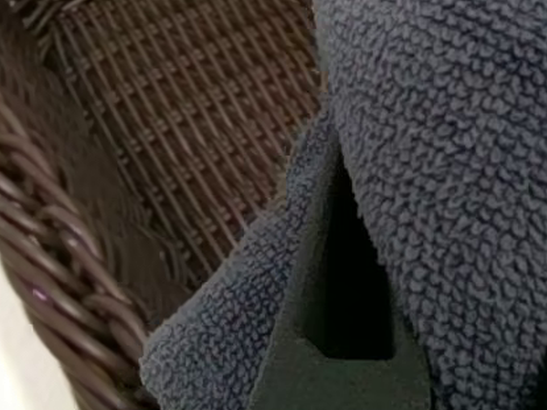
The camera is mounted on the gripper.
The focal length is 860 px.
Could you estimate how far the spot at pixel (28,153) is from the camera in cm? 18.6 cm
camera to the spot at pixel (19,249) distance pls
(in cm) 17.6 cm
Has the spot at pixel (301,52) got more than 50 cm of space between it and the camera? Yes or no? no
Judging from the image, how far is the spot at pixel (181,203) from the spot at pixel (301,52) in cm? 7.8 cm
Which sits in front relative to the camera, the spot at pixel (77,29) or the spot at pixel (527,314)? the spot at pixel (527,314)
Say how far the spot at pixel (527,314) is from the spot at pixel (527,206). (in cm) 1.0 cm
Which one is less deep in the scene, the spot at pixel (527,206) or the spot at pixel (181,203)? the spot at pixel (527,206)
